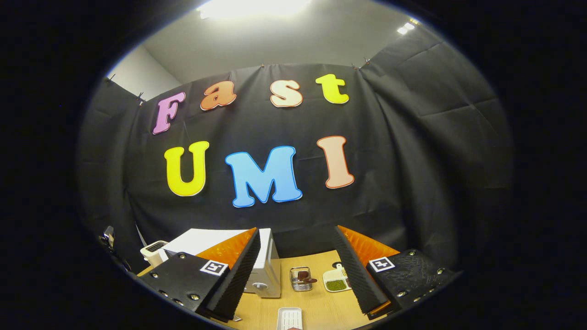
Checking: how far is the surface at x=181, y=127 from my camera right now (cm)?
64.2 centimeters
Roughly how far is the surface at x=385, y=241 from the surface at x=368, y=200 in the actual scene (cm)?
31.8 centimeters
Depth estimate for the surface at x=385, y=241, please. (Unit: cm)
64.0 centimeters
Tell me the distance from the camera to the surface at x=239, y=124. (Unit: cm)
70.1 centimeters
